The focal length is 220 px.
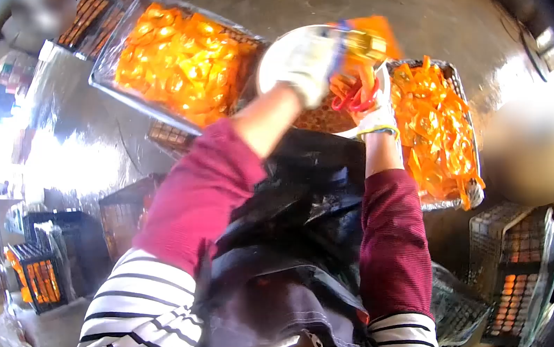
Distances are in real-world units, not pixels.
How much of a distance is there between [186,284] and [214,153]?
0.479 ft

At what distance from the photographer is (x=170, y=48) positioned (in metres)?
0.479

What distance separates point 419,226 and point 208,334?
0.911 feet

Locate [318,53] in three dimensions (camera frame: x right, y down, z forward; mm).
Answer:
(58, -159, 252)

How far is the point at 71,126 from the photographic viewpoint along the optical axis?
1.193 m

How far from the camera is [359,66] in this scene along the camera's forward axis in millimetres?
350

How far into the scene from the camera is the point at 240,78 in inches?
22.49

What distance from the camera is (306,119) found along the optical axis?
0.702 meters

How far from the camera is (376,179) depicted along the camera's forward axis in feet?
0.944

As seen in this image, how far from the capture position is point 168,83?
501 millimetres

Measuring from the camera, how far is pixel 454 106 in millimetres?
456

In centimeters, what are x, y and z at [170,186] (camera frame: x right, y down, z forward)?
(-11.8, 1.4, 21.8)

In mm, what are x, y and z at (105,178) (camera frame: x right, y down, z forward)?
(-1074, 20, 1040)

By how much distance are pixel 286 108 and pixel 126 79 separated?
52.3cm

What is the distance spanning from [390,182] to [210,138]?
242 millimetres

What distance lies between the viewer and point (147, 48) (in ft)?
1.512
